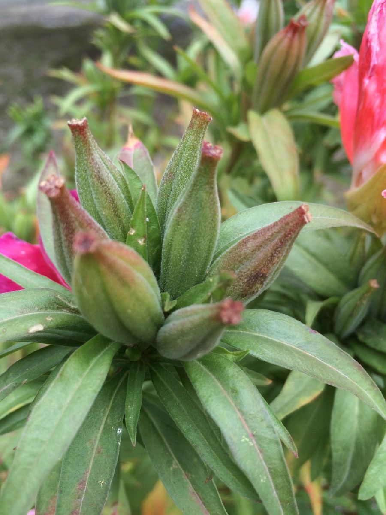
Query: Across, is the green seed pod near (192, 228) bigger than 1.8 cm?
Result: No
Query: I'd like the distance from the camera to the green leaf near (273, 214). Round it.
Result: 11 cm
Query: Of the pink petal near (347, 98) and the green seed pod near (192, 228), which sits deeper in the scene?
Result: The pink petal
